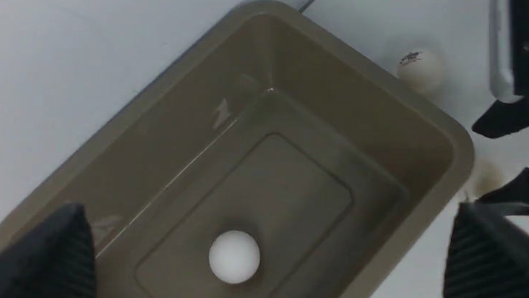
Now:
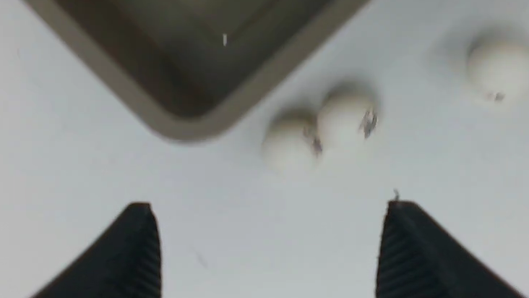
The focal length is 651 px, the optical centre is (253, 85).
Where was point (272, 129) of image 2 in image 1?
out of view
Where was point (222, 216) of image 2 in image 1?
out of view
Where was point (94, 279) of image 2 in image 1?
on the gripper
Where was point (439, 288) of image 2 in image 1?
on the gripper
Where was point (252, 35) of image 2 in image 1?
out of view
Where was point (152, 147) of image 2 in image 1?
out of view
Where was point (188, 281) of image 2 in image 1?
out of view
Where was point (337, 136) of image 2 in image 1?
out of view
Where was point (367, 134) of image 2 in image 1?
out of view
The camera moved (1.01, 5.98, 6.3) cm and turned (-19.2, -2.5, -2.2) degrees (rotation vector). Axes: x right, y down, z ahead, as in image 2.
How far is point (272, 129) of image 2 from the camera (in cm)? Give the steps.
In image 1: out of view, so can't triangulate
Depth ≈ 45.8 cm
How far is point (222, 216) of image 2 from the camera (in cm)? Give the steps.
In image 1: out of view, so can't triangulate
Depth ≈ 45.0 cm
